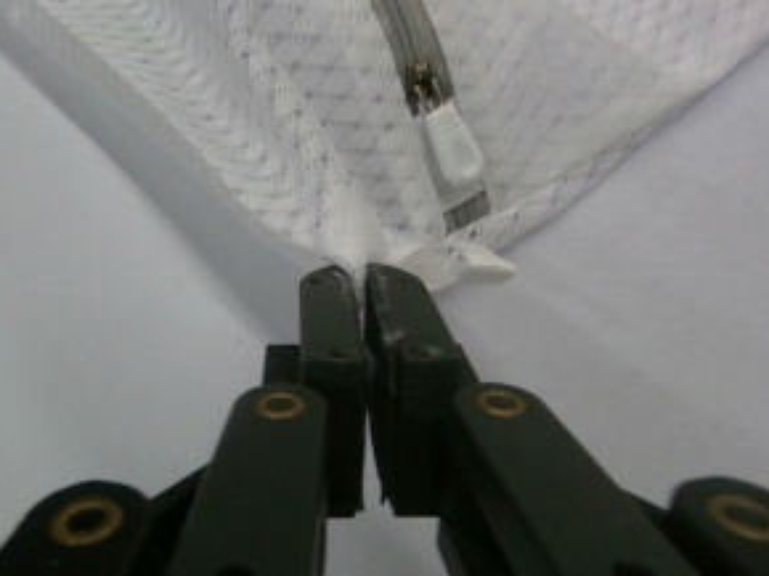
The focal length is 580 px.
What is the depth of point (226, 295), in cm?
16.0
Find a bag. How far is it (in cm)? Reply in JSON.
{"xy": [404, 112], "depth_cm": 14.9}
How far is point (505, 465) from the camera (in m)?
0.062
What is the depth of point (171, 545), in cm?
6.3
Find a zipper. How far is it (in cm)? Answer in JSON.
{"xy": [454, 157], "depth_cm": 14.9}
